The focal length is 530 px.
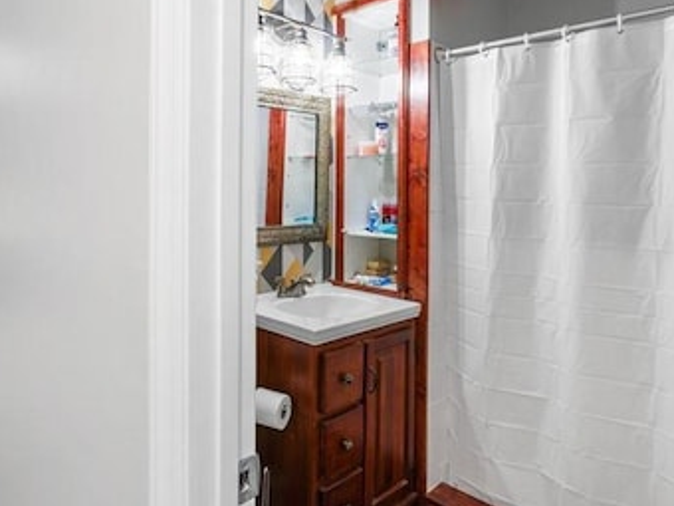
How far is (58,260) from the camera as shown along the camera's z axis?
91 cm

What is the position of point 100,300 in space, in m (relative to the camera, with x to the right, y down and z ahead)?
(-0.38, 0.08, 0.80)

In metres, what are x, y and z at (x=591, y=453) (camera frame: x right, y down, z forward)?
(0.83, 0.67, 2.11)

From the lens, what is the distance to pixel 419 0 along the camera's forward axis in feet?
7.24

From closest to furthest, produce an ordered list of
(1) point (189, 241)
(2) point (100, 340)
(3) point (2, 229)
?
1. (1) point (189, 241)
2. (2) point (100, 340)
3. (3) point (2, 229)

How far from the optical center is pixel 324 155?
8.13ft

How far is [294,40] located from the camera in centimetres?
229

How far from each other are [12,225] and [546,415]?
6.35 ft

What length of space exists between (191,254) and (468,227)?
1803 mm

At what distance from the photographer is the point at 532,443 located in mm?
2234

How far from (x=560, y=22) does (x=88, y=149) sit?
94.5 inches

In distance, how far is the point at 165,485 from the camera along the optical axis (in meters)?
0.68

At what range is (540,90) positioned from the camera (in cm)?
209

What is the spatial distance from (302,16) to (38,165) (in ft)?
5.60

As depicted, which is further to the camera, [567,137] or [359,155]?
[359,155]

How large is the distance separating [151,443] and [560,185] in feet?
5.88

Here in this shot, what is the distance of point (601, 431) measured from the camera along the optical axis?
2086mm

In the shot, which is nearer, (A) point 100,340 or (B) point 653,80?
(A) point 100,340

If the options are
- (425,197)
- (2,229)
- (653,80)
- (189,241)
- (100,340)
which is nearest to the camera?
(189,241)

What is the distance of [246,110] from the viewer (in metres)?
0.67

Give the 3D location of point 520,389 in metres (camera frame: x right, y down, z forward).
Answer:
(0.65, 0.50, 2.24)

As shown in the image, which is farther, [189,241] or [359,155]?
[359,155]

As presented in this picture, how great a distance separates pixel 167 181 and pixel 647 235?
1.77 meters
